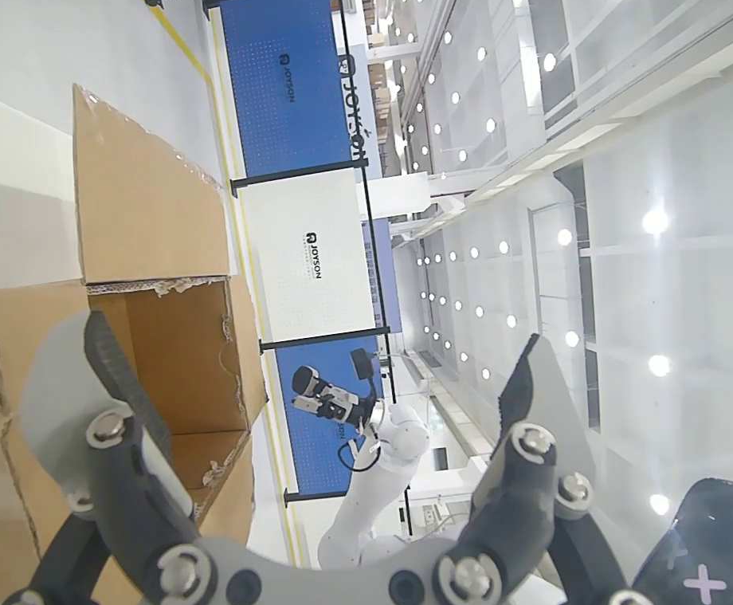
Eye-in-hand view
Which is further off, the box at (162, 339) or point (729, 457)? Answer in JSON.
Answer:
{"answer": "point (729, 457)"}
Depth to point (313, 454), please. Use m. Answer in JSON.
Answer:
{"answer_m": 3.41}
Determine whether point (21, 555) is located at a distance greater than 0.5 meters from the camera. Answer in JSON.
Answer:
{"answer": false}
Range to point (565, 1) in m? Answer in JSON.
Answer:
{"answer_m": 4.25}
